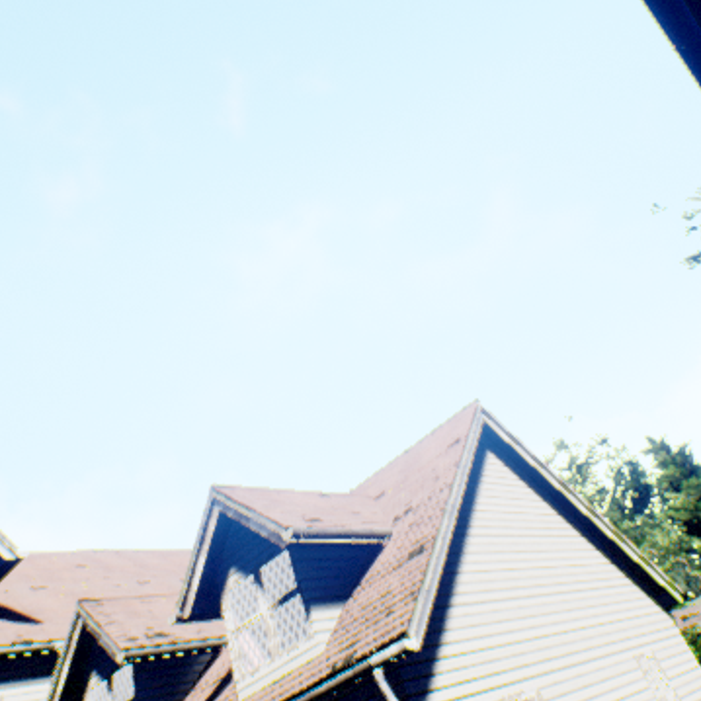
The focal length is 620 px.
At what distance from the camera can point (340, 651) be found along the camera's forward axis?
9.77m

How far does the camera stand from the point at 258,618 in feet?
37.3

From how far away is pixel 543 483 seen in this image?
1549 cm

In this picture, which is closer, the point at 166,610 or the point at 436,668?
the point at 436,668

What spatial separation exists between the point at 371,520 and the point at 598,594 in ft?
18.1

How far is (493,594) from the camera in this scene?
1160 centimetres

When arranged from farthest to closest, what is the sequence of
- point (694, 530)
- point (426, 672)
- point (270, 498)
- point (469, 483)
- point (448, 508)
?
point (694, 530) > point (469, 483) > point (270, 498) > point (448, 508) > point (426, 672)

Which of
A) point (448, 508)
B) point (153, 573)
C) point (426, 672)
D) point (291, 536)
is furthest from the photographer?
point (153, 573)

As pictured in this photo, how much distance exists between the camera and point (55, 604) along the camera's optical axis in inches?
701

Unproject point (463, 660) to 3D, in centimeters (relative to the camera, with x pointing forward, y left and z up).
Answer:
(1006, -161, -442)

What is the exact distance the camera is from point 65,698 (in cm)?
1441

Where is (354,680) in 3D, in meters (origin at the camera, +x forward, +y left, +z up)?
(9.10, -0.01, -4.26)

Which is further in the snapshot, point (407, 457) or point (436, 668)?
point (407, 457)

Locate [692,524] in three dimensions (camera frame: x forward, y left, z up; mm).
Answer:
(42178, -21190, -10373)

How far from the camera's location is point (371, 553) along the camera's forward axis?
473 inches

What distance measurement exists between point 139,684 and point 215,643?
1.61 metres

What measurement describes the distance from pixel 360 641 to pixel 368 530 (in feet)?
7.16

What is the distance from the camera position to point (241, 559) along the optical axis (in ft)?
39.0

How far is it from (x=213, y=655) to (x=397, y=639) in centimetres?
722

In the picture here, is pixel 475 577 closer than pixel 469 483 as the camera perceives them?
Yes

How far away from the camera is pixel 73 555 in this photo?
73.5 feet

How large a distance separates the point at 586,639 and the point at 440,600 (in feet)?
13.7

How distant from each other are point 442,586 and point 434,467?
9.47 feet
